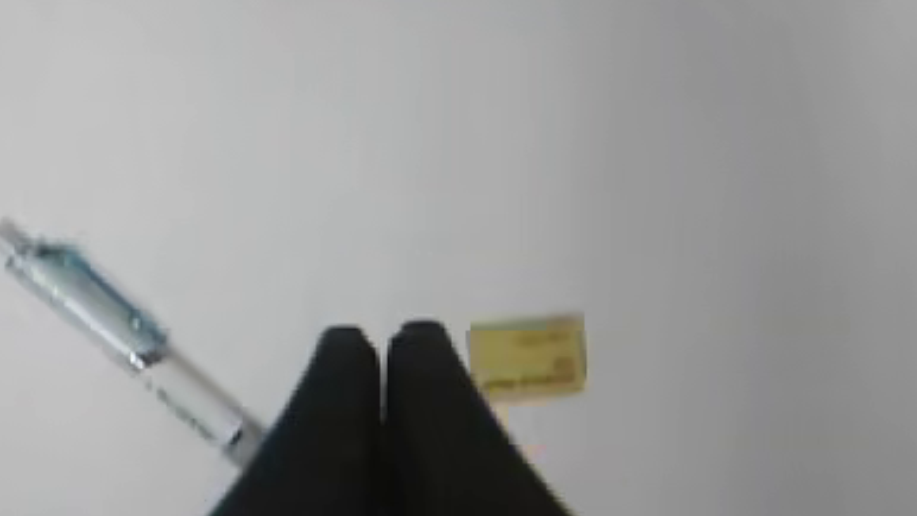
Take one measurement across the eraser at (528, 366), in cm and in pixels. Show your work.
Physical size: about 2.3 cm
Edges: (524, 319), (532, 400)
Apparent size = sqrt((532 - 524)^2 + (400 - 319)^2) = 81 px
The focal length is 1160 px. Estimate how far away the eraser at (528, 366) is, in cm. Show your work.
Distance = focal length * physical size / apparent size = 1160 * 2.3 / 81 = 32.9 cm
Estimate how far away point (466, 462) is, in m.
0.09
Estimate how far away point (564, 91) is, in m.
0.34
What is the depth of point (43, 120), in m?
0.34
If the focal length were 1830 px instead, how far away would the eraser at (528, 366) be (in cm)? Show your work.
Distance = focal length * physical size / apparent size = 1830 * 2.3 / 81 = 52.0 cm
